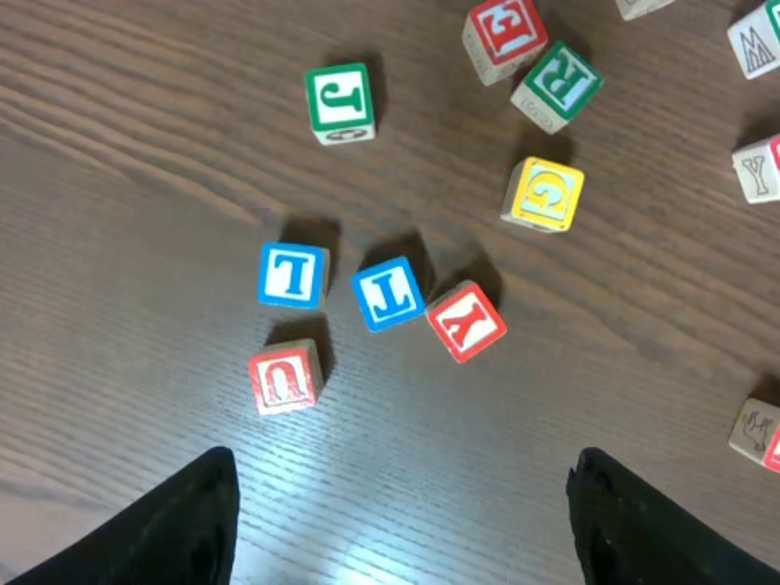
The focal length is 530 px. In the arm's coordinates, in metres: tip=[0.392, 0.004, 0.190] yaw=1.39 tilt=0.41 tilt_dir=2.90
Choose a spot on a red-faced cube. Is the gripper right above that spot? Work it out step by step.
Red-faced cube: at (467, 322)
Going straight down, the gripper lands at: (389, 335)
Offset right in the picture ~ 0.038 m
Offset up in the picture ~ 0.010 m
Picture right, in the arm's axes = (cos(yaw), sin(yaw)) = (cos(1.39), sin(1.39)) = (0.180, 0.984)
Picture up, in the arm's axes = (-sin(yaw), cos(yaw)) = (-0.984, 0.180)
Move = offset right * picture right + offset up * picture up = 0.038 * (0.180, 0.984) + 0.010 * (-0.984, 0.180) = (-0.003, 0.039) m
Goal = tip + move = (0.392, 0.004) + (-0.003, 0.039) = (0.389, 0.043) m
Length of the move = sqrt((-0.003)**2 + 0.039**2) = 0.039 m
Lined up (within 0.02 m)? 0.039 >= 0.02, so no
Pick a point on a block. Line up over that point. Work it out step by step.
Block: at (337, 83)
Going straight down, the gripper lands at: (389, 335)
Offset right in the picture ~ -0.026 m
Offset up in the picture ~ 0.125 m
Picture right, in the arm's axes = (cos(yaw), sin(yaw)) = (cos(1.39), sin(1.39)) = (0.180, 0.984)
Picture up, in the arm's axes = (-sin(yaw), cos(yaw)) = (-0.984, 0.180)
Move = offset right * picture right + offset up * picture up = -0.026 * (0.180, 0.984) + 0.125 * (-0.984, 0.180) = (-0.128, -0.003) m
Goal = tip + move = (0.392, 0.004) + (-0.128, -0.003) = (0.264, 0.001) m
Length of the move = sqrt((-0.128)**2 + (-0.003)**2) = 0.128 m
Already lined up (within 0.02 m)? 0.128 >= 0.02, so no
